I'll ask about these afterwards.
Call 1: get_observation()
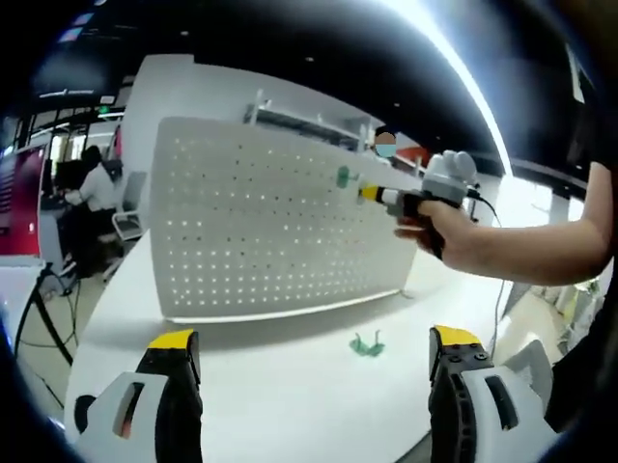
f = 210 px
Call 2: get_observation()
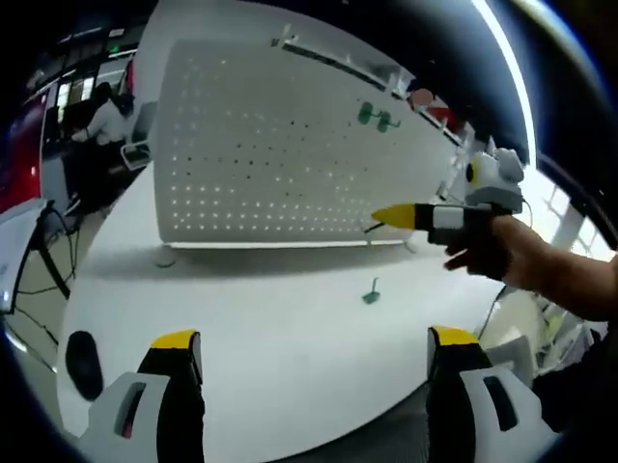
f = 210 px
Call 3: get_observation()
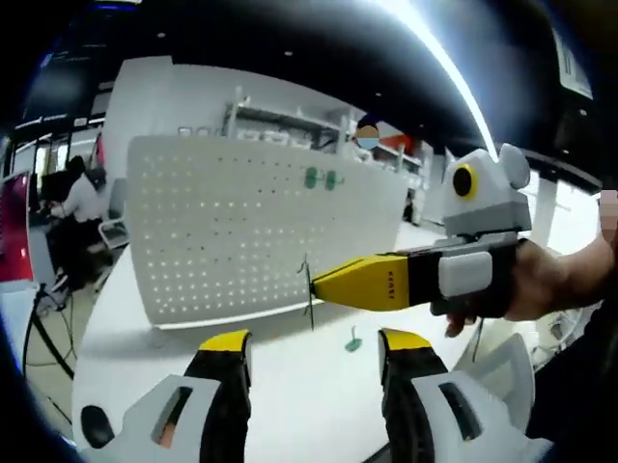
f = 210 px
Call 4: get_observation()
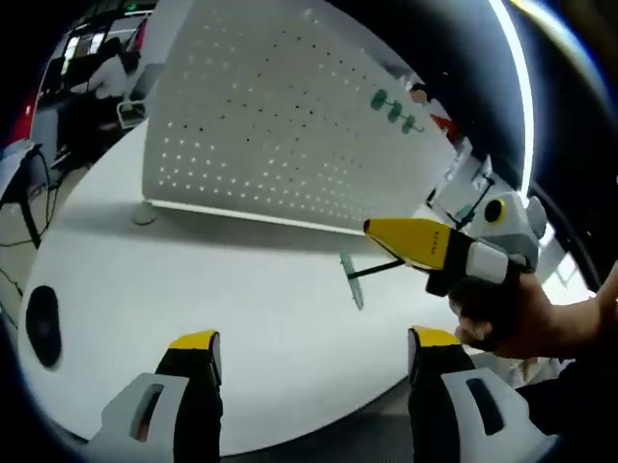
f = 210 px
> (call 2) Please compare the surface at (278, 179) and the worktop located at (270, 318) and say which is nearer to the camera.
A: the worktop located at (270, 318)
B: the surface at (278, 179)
A
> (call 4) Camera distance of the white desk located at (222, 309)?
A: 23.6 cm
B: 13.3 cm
A
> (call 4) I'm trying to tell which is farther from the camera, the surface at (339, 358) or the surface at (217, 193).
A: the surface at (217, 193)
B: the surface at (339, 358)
A
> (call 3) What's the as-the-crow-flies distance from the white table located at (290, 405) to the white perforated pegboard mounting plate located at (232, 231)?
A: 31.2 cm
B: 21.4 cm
A
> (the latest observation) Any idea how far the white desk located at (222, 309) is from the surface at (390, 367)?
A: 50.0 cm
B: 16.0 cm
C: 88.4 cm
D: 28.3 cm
D
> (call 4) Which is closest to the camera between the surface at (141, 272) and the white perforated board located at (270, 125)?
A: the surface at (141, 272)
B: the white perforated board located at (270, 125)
A
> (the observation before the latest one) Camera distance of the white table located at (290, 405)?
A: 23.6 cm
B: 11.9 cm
A
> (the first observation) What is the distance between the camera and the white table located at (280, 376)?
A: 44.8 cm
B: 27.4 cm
B
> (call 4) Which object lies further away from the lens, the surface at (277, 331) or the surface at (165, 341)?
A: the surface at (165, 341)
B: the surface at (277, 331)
B
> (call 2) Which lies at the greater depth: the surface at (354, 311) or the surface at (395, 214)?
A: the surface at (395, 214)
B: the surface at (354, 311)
B
